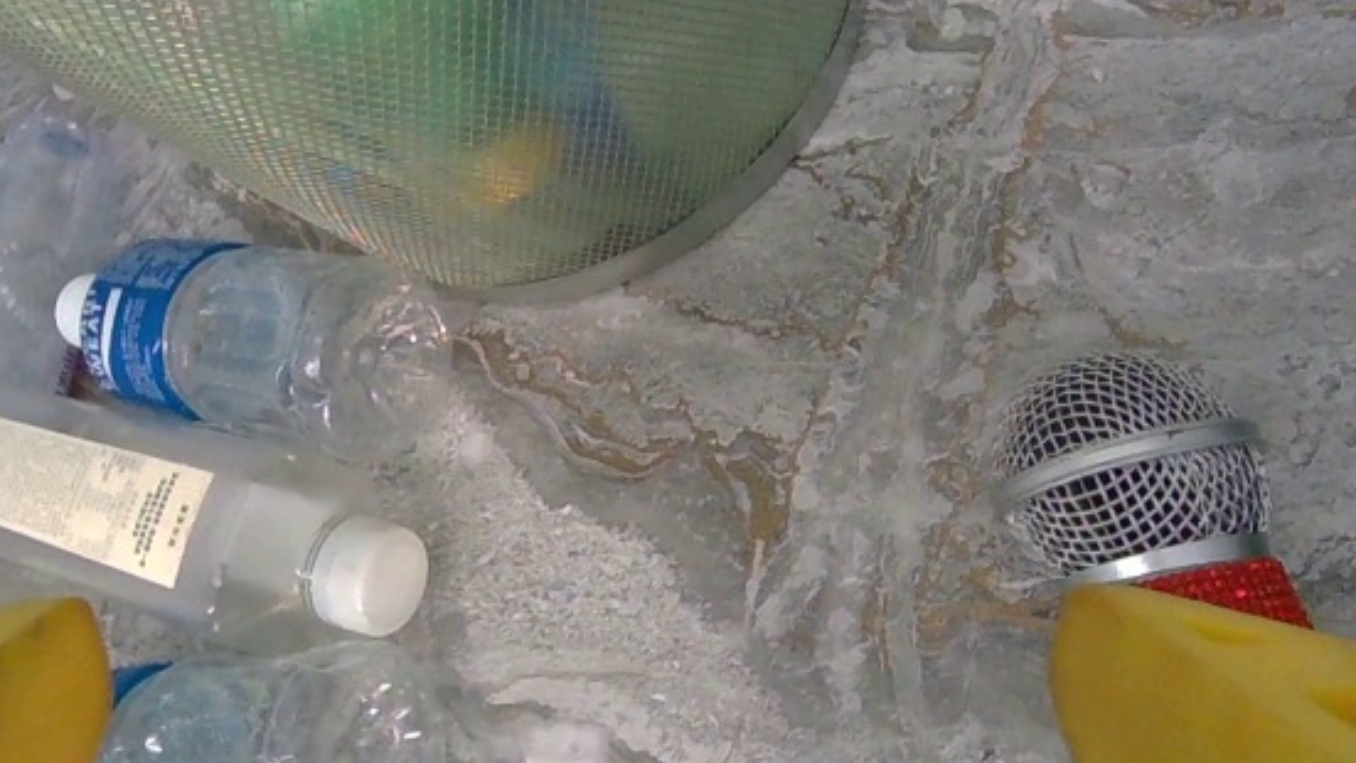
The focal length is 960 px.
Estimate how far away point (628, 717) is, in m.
0.25
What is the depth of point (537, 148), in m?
0.24
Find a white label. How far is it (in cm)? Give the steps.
Location: (116, 508)
Edge pixels: (55, 548), (93, 443)
Size in the image = √((93 - 55)² + (548 - 443)²) = 112 px
Physical size ≈ 3.3 cm
Depth = focal length × physical size / size in the image = 960 × 3.3 / 112 = 28.3 cm
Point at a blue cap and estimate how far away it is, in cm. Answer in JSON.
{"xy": [134, 675], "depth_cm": 26.9}
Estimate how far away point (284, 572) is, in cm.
26.6
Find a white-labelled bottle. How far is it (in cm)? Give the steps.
Location: (242, 540)
Edge pixels: (148, 612), (197, 429)
Size in the image = √((197 - 148)² + (612 - 429)²) = 189 px
Physical size ≈ 5.3 cm
Depth = focal length × physical size / size in the image = 960 × 5.3 / 189 = 26.9 cm
